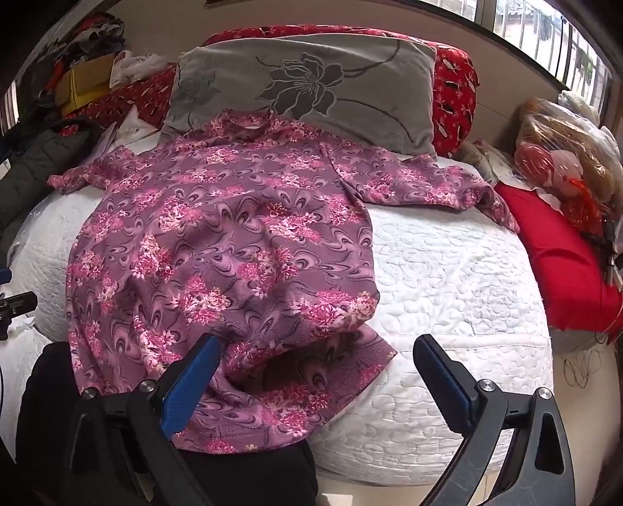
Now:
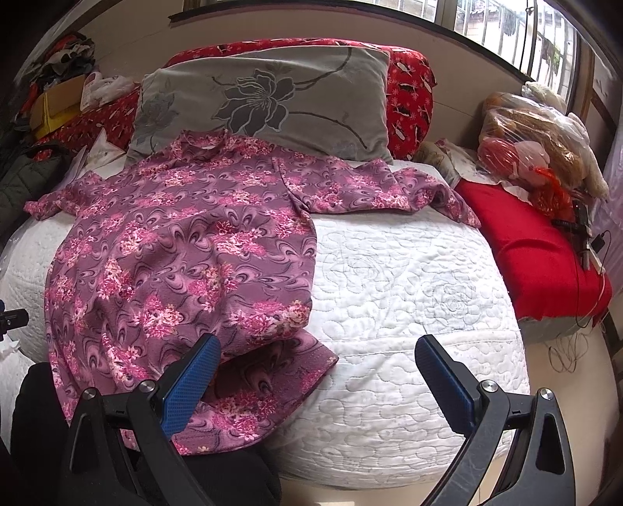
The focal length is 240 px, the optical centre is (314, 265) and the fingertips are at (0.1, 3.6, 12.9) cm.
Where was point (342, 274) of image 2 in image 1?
[398, 267]
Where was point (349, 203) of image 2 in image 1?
[402, 196]
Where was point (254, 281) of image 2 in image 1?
[315, 269]
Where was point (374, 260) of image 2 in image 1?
[428, 256]
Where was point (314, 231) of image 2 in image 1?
[369, 221]
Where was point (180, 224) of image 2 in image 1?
[228, 203]
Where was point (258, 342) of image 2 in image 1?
[322, 334]
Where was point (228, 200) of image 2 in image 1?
[277, 182]
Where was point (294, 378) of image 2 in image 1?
[352, 372]
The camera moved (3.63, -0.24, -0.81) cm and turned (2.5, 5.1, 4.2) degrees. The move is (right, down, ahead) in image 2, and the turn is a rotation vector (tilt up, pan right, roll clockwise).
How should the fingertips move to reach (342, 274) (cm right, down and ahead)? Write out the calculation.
In image 1: (398, 267)
Lens distortion: too large to triangulate
Estimated depth ≈ 25.5 cm
Right of the camera = (x - centre x) · depth / focal length = (342 - 314) · 25.5 / 240 = 3.0 cm
Down from the camera = (y - centre y) · depth / focal length = (274 - 265) · 25.5 / 240 = 1.0 cm
From the fingertips = (right, down, depth) - fingertips = (3.0, 1.0, 25.5) - (0.1, 3.6, 12.9) = (2.9, -2.6, 12.6) cm
If I closed now, would that point be between the fingertips? no
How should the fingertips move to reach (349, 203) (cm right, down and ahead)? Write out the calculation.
In image 1: (402, 196)
Lens distortion: too large to triangulate
Estimated depth ≈ 32.2 cm
Right of the camera ≈ 4.8 cm
Down from the camera ≈ -8.5 cm
From the fingertips = (right, down, depth) - fingertips = (4.8, -8.5, 32.2) - (0.1, 3.6, 12.9) = (4.7, -12.1, 19.3) cm
If I closed now, would that point be between the fingertips? no
